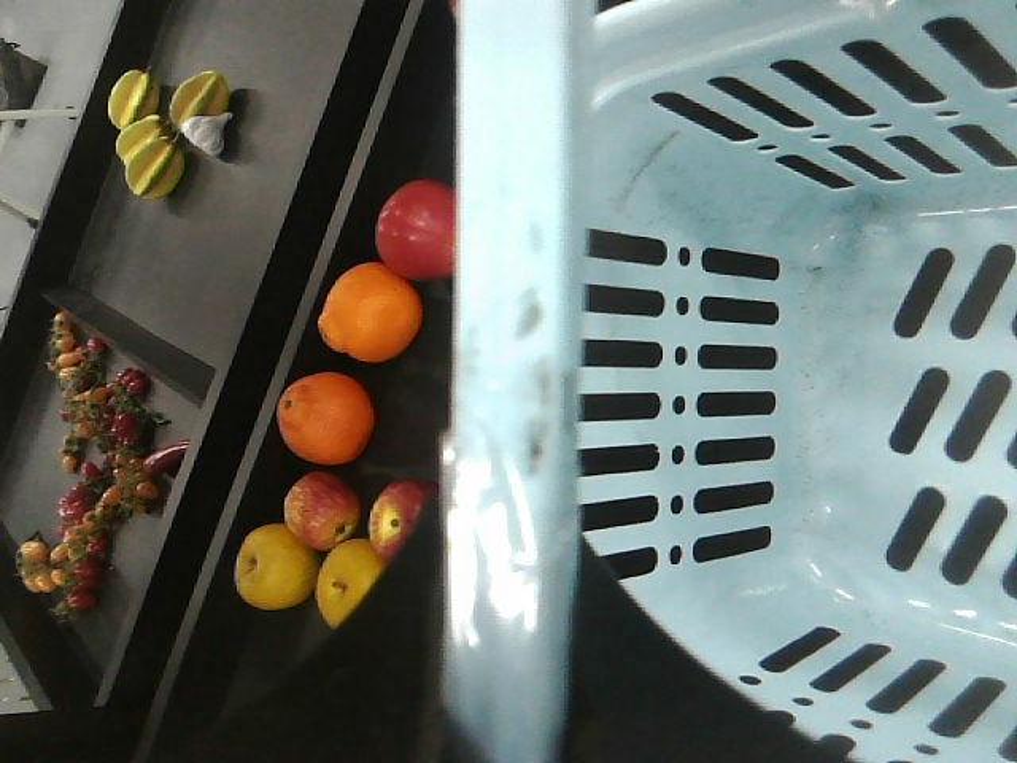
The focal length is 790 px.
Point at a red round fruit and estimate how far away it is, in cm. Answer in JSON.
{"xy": [415, 237], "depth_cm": 69.3}
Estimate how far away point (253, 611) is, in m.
0.832
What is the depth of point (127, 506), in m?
1.009
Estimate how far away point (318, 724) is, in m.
0.064
